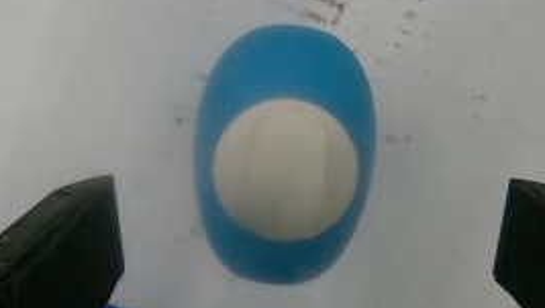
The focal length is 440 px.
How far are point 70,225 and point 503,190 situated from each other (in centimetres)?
29.0

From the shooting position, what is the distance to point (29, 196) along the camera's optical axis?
301 millimetres

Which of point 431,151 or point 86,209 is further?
point 431,151

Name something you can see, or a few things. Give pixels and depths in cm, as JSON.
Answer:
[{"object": "bottle", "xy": [286, 184], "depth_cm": 9.7}]

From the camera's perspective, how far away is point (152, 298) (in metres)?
0.31

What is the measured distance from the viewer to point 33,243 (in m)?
0.07

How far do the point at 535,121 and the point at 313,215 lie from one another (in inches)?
9.72

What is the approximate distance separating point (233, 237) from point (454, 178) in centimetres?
22.3

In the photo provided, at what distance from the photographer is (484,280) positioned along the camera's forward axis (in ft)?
1.01

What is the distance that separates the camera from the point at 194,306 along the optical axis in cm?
31.4

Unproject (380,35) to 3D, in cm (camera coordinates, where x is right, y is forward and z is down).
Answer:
(6.7, 27.7, -7.3)

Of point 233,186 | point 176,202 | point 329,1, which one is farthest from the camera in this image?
point 176,202

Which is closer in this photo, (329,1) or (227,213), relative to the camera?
(227,213)

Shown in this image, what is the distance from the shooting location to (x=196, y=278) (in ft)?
1.02

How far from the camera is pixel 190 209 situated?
0.983 ft

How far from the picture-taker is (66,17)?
0.28 m

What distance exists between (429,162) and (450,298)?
0.10 m

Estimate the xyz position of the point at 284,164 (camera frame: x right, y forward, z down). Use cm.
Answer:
(0.3, 9.6, 0.2)
